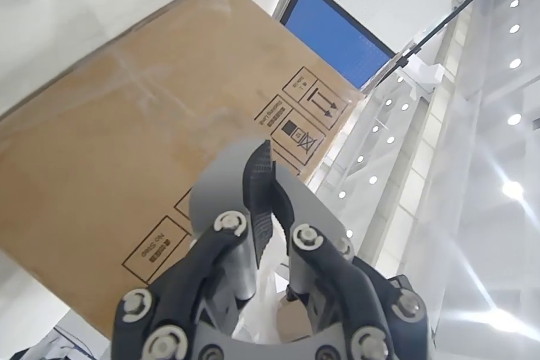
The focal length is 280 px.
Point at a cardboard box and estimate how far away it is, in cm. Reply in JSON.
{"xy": [80, 180], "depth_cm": 14.4}
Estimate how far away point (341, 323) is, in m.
0.068
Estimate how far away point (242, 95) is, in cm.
19.4
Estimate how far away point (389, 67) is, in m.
2.396
